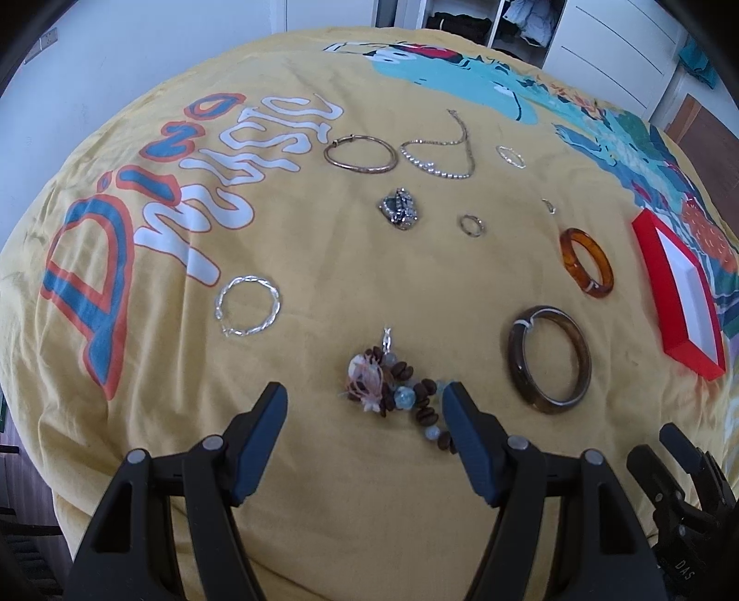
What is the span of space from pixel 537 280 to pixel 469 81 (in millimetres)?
479

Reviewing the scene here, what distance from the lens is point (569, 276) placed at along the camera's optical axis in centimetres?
19.5

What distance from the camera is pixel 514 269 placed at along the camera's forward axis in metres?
0.190

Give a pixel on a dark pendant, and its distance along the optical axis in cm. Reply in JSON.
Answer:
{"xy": [399, 208], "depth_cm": 20.4}

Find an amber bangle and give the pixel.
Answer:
[588,262]

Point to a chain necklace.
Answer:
(429, 167)

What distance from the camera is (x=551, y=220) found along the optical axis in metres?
0.224

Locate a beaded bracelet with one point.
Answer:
(396, 393)

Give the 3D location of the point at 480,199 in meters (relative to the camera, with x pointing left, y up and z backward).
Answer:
(-0.102, 0.099, -0.222)

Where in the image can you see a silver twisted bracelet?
(246, 306)

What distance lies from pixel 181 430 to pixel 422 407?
12.9cm

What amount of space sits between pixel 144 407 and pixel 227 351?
0.064 m

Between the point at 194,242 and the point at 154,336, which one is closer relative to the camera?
the point at 154,336

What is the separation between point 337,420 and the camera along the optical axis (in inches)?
5.22

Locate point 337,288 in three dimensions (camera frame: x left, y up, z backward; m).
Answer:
(0.016, 0.013, -0.164)

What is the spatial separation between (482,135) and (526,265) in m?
0.200

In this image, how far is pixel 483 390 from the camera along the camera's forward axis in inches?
5.77

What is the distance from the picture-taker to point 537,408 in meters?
0.144

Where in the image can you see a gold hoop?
[360,154]

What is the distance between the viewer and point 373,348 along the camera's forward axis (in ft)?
0.491

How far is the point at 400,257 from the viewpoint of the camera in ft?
0.596

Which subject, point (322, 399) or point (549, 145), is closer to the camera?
point (322, 399)
